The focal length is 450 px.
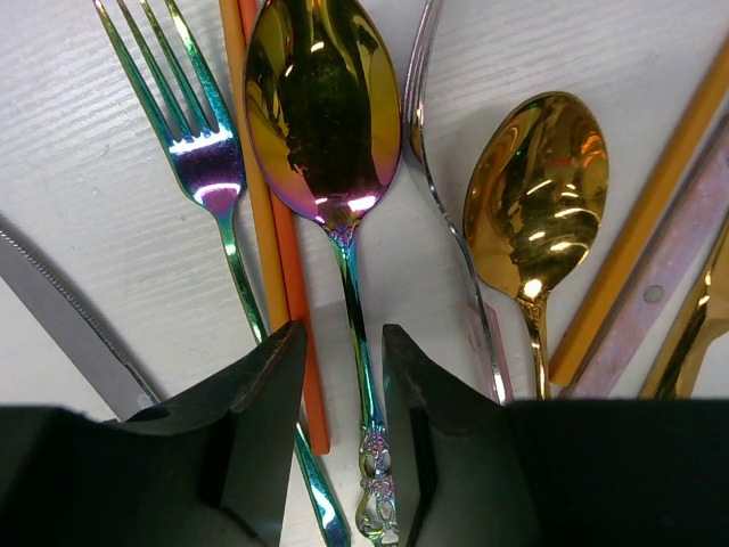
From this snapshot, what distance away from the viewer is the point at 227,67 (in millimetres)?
128

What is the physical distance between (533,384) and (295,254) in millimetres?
98

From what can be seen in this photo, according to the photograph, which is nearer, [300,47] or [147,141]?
[300,47]

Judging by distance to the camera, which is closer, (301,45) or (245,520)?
(245,520)

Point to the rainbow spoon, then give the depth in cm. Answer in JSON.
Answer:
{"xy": [325, 103], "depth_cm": 11.2}

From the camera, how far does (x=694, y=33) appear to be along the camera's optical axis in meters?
0.123

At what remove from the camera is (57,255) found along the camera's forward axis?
14.8 centimetres

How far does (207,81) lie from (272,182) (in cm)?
3.4

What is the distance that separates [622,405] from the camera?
34mm

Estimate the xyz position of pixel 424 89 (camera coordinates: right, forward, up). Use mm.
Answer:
(18, 128, 55)

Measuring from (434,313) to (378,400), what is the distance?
0.040m

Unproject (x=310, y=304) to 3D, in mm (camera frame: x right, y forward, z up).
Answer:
(-17, 152, -8)

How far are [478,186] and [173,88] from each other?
0.305 ft

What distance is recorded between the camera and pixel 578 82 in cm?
12.8

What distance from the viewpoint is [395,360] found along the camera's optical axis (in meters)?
0.107

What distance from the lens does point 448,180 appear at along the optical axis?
0.450 ft

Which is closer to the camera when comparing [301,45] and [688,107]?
[301,45]

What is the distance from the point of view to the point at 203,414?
7.3cm

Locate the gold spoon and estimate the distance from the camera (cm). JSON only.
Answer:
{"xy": [538, 194], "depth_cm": 11.8}
